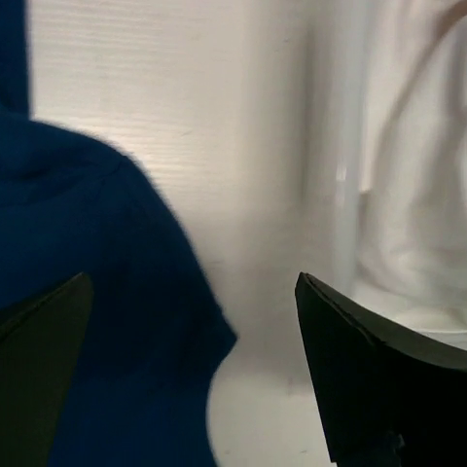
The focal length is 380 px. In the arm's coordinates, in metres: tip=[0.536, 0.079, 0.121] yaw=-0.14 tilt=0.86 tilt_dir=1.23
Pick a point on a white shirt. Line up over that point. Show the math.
White shirt: pixel (443, 195)
Where the gripper would land: (164, 256)
Offset right in the picture ≈ 0.121 m
Offset up in the picture ≈ 0.037 m
Picture right, in the arm's axes = (cos(yaw), sin(yaw)) = (cos(-0.14), sin(-0.14)) = (0.990, -0.140)
Picture up, in the arm's axes = (-sin(yaw), cos(yaw)) = (0.140, 0.990)
Move = offset right * picture right + offset up * picture up = 0.121 * (0.990, -0.140) + 0.037 * (0.140, 0.990) = (0.125, 0.020) m
New position = tip + move = (0.536, 0.079) + (0.125, 0.020) = (0.661, 0.099) m
Distance to move = sqrt(0.125^2 + 0.020^2) = 0.127 m
Lined up already (within 0.02 m)? 0.127 >= 0.02, so no
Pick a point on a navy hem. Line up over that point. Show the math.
Navy hem: pixel (175, 292)
Where the gripper would land: (164, 256)
Offset right in the picture ≈ 0.006 m
Offset up in the picture ≈ -0.024 m
Picture right, in the arm's axes = (cos(yaw), sin(yaw)) = (cos(-0.14), sin(-0.14)) = (0.990, -0.140)
Picture up, in the arm's axes = (-sin(yaw), cos(yaw)) = (0.140, 0.990)
Move = offset right * picture right + offset up * picture up = 0.006 * (0.990, -0.140) + (-0.024) * (0.140, 0.990) = (0.003, -0.025) m
New position = tip + move = (0.536, 0.079) + (0.003, -0.025) = (0.539, 0.054) m
Distance to move = sqrt(0.003^2 + (-0.025)^2) = 0.025 m
Lined up already (within 0.02 m)? 0.025 >= 0.02, so no
